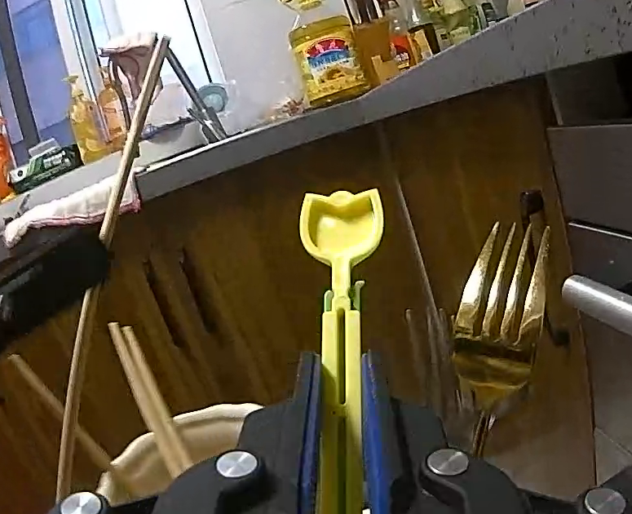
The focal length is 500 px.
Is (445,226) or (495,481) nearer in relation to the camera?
(495,481)

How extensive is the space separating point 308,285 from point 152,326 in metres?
0.277

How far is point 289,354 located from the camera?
86.1cm

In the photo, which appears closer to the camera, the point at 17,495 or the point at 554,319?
the point at 554,319

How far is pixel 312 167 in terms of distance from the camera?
808 millimetres

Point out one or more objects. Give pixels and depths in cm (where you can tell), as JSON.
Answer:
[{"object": "gold fork", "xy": [501, 315], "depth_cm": 14.4}, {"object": "yellow-green plastic utensil", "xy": [342, 299]}]

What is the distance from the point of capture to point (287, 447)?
0.089m

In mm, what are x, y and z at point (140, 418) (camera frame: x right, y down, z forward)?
(-322, 294, 846)

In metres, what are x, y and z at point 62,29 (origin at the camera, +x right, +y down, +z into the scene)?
(-0.801, -0.702, 1.310)

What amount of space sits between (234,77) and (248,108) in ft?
0.418

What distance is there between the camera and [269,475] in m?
0.082

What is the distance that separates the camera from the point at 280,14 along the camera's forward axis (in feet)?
4.109

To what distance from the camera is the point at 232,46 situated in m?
1.271

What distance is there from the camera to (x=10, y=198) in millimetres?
1272

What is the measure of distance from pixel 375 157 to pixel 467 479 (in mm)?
776

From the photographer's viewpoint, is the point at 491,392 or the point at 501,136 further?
the point at 501,136

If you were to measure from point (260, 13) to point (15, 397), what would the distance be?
43.85 inches

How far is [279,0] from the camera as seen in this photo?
4.087ft
